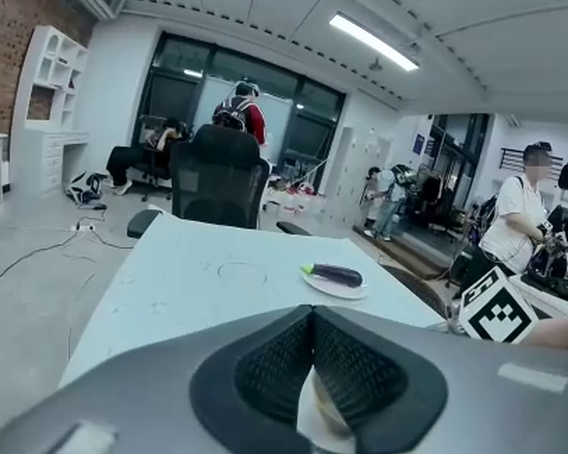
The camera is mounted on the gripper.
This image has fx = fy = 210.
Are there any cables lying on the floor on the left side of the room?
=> Yes, there are cables on the floor at the left.
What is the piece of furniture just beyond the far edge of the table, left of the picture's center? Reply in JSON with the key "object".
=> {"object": "black office chair"}
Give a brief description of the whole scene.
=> A gripper is held over a pale table in a busy room with white walls and large dark windows. A plate with an eggplant sits on the table, and an empty black office chair stands behind it. Several people are sitting or standing around the room.
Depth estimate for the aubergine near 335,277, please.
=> 0.50 m.
